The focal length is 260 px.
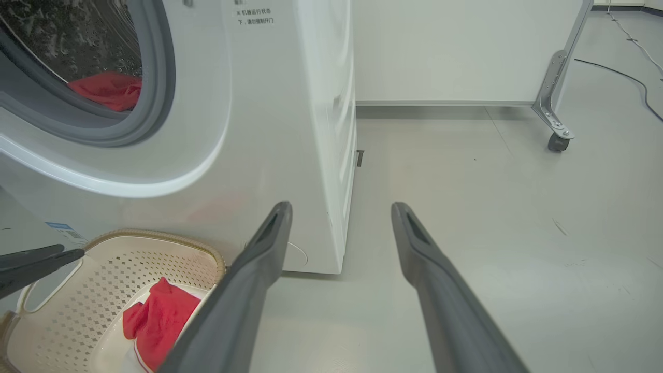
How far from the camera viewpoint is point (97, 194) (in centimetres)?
35.7

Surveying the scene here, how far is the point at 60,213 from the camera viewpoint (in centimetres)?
40.9

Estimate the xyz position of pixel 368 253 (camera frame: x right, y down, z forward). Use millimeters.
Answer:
(73, 131, 490)

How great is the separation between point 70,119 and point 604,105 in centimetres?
138.9

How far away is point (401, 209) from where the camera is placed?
3.80 inches

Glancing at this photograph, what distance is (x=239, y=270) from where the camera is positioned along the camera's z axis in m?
0.068

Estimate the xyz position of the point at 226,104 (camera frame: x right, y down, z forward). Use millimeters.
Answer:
(-100, -77, 247)

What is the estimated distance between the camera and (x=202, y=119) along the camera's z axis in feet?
0.886

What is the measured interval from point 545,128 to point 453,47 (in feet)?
1.304

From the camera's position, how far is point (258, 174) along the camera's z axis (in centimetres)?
29.0

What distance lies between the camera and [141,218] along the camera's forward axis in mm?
387

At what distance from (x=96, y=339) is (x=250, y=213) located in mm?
352

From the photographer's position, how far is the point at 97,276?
40.3 cm

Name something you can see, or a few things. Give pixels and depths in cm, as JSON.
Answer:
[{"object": "red garment", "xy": [106, 89], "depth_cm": 35.2}, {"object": "washing machine", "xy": [269, 130], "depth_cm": 24.8}]

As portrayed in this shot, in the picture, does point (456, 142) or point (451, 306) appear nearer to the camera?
point (451, 306)

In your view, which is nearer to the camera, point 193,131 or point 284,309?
point 193,131

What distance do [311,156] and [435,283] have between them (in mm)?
209

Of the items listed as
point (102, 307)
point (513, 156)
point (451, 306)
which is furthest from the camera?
point (513, 156)
